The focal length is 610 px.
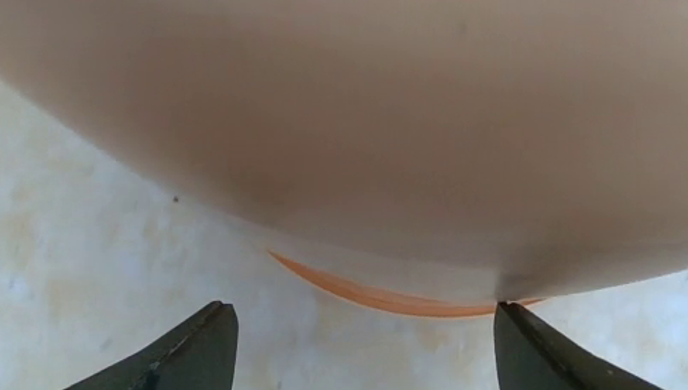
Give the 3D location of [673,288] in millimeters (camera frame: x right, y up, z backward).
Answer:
(146, -42, -263)

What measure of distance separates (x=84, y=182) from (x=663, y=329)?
27.6cm

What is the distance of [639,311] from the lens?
0.26 m

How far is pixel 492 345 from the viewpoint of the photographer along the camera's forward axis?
0.875ft

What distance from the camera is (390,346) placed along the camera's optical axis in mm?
271

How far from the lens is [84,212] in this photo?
0.971 feet

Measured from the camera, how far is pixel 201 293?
0.28m

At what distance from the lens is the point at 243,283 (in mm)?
283

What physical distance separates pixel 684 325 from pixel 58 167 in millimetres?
300

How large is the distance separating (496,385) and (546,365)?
17.5cm

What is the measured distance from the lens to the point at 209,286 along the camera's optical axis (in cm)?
28.4

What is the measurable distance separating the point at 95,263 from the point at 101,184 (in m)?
0.04

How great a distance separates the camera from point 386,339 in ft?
0.89

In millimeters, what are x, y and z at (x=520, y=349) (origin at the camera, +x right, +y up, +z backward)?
(35, -31, -119)

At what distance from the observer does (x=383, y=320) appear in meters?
0.27

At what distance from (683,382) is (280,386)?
0.18 m

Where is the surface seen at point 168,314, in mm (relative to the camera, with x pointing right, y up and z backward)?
(-82, -56, -284)
